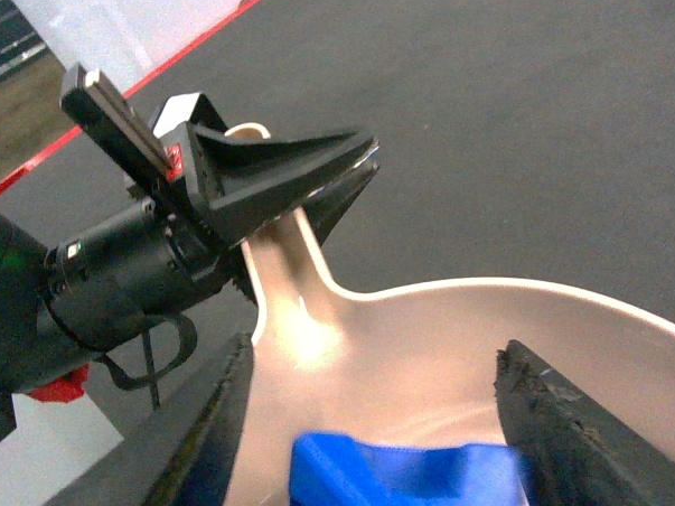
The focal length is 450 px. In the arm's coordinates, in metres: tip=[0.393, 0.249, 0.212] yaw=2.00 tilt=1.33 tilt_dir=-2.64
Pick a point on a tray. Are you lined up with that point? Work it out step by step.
Tray: at (437, 339)
Spot straight below the gripper: (418, 452)
Gap right in the image: about 0.012 m
Gap up in the image: about 0.042 m
Image right, in the arm's axes = (cos(yaw), sin(yaw)) = (cos(2.00), sin(2.00)) = (-0.416, 0.909)
Image up, in the arm's axes = (-sin(yaw), cos(yaw)) = (-0.909, -0.416)
Move = gap right * image right + gap up * image up = 0.012 * (-0.416, 0.909) + 0.042 * (-0.909, -0.416) = (-0.043, -0.007) m
Goal = tip + move = (0.393, 0.249) + (-0.043, -0.007) = (0.350, 0.242) m
Distance to move = sqrt((-0.043)^2 + (-0.007)^2) = 0.044 m
Lined up (within 0.02 m)? 0.044 >= 0.02, so no
